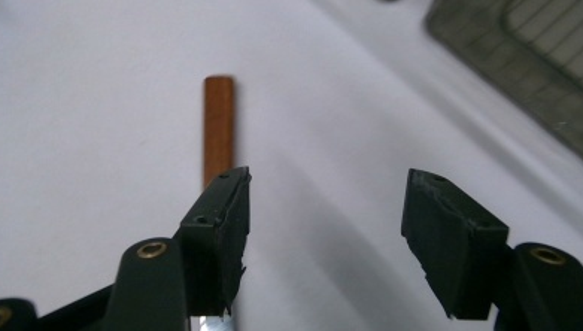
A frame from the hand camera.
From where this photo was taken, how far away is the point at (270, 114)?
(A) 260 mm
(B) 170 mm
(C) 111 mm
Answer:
(B)
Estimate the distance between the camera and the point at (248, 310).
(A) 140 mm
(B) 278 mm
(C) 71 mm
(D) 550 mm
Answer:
(A)
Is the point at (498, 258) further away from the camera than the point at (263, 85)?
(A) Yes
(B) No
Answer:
(B)
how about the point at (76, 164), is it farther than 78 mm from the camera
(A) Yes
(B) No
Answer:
(A)
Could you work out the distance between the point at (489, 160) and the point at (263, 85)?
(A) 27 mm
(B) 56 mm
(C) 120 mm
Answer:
(C)
